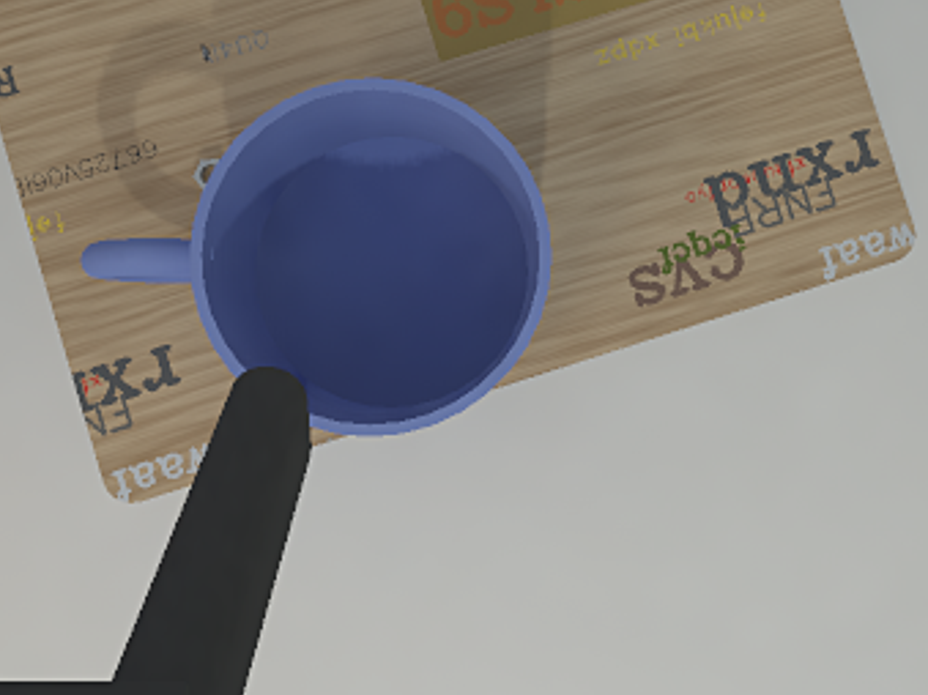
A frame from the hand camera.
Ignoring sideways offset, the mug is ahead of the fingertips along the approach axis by 230 millimeters.
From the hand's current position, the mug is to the left.
